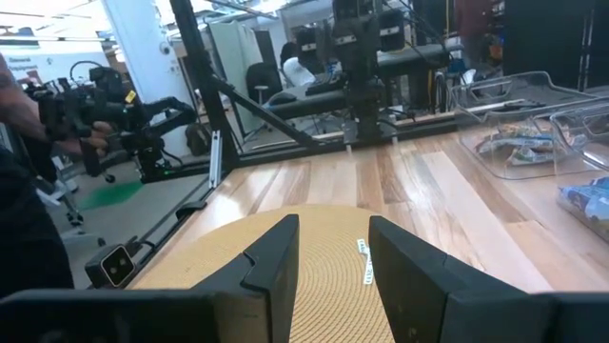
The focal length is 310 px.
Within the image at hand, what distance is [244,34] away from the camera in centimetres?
445.0

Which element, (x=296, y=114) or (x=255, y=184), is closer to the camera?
(x=255, y=184)

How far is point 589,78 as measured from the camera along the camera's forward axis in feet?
10.032

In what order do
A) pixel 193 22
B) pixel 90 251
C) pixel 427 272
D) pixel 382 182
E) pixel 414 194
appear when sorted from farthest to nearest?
pixel 90 251, pixel 193 22, pixel 382 182, pixel 414 194, pixel 427 272

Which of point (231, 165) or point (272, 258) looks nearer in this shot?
point (272, 258)

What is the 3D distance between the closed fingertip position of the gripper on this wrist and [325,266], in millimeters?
278

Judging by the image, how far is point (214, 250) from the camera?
0.461 meters

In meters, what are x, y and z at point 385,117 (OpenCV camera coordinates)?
(0.191, -0.135, 0.745)

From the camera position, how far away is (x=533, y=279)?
29.0 cm

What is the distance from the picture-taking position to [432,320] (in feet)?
0.210

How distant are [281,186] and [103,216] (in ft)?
10.072

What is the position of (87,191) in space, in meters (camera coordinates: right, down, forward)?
(-2.780, 0.217, 3.891)

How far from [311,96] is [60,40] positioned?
4415mm

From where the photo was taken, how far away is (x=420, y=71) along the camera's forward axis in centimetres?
113.8

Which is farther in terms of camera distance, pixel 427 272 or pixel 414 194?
pixel 414 194

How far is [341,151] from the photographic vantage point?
75.0cm

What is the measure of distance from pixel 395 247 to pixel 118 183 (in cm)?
451.6

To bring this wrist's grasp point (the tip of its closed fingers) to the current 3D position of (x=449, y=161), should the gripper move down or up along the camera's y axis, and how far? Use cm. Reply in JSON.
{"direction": "up", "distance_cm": 4.1}

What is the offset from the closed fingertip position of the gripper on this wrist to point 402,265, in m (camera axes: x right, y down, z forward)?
(0.014, 0.004, -0.032)

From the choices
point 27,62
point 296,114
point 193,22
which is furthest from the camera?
point 27,62

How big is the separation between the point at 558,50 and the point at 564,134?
3.902m

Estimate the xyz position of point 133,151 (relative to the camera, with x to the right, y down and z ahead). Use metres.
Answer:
(-0.460, -0.061, 0.821)

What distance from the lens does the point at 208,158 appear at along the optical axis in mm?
881

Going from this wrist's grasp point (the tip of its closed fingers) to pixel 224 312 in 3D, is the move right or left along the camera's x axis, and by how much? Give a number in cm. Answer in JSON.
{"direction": "left", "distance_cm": 2.0}

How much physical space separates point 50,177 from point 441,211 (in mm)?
2807

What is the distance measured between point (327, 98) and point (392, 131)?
1.675 ft

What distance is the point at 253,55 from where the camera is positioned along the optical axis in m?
4.566
